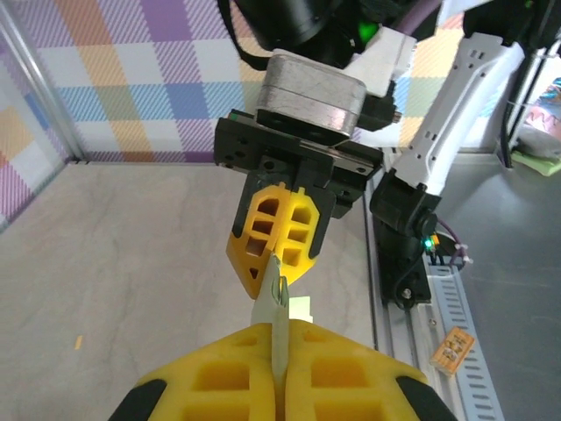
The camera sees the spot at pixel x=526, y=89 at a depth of 25.2 inches.
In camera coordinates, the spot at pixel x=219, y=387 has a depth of 2.9 inches.
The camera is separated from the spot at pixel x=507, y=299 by 19.3 inches.
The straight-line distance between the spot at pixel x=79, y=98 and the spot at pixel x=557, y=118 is 43.9 inches.
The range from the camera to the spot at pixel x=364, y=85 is 5.4 inches.
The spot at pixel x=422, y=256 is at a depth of 22.1 inches.
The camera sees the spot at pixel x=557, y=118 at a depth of 30.6 inches.
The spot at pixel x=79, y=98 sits 32.2 inches from the camera.
